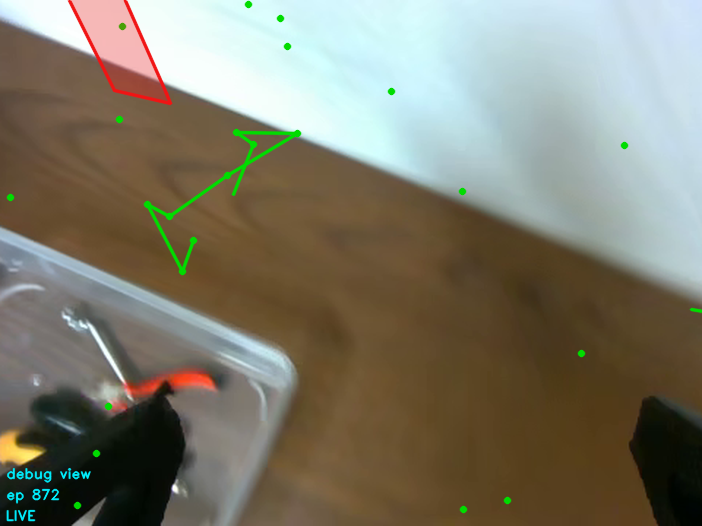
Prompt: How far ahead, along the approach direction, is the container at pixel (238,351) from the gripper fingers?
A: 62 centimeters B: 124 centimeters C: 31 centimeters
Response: C

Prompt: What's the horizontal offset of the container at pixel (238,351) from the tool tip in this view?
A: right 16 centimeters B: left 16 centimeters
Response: B

